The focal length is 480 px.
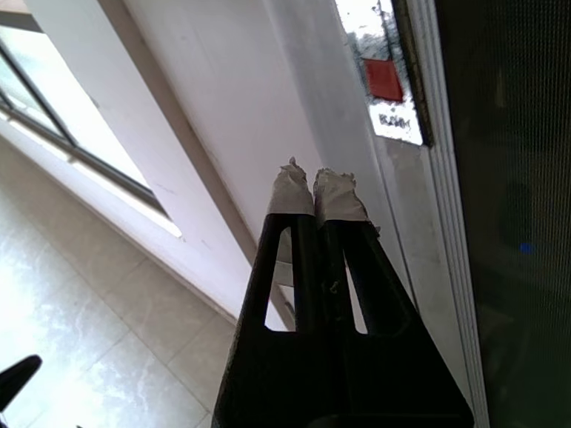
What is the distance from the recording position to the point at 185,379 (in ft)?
5.855

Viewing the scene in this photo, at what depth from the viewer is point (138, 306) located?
6.990 feet

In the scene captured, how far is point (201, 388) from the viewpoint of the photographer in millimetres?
1738

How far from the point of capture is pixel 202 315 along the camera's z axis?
1978mm

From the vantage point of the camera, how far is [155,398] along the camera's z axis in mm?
1770

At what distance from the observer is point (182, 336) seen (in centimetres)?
193.8

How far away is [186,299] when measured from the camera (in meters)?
2.068
